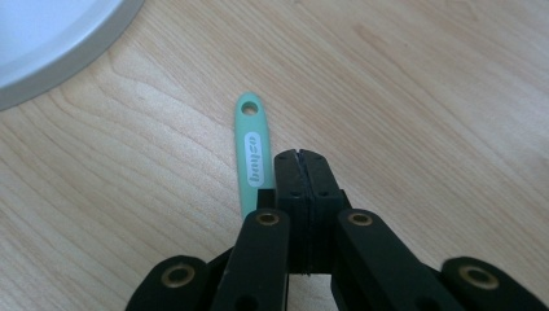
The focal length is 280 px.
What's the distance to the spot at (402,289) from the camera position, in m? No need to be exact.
Roughly 0.05 m from the viewpoint.
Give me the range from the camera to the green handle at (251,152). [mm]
I'd say 124 mm.
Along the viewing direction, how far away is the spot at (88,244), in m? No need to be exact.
Maybe 0.11 m.
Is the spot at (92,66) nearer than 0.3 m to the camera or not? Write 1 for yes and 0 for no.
1
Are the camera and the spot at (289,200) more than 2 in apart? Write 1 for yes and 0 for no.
1
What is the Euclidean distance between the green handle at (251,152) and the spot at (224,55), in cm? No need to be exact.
6 cm
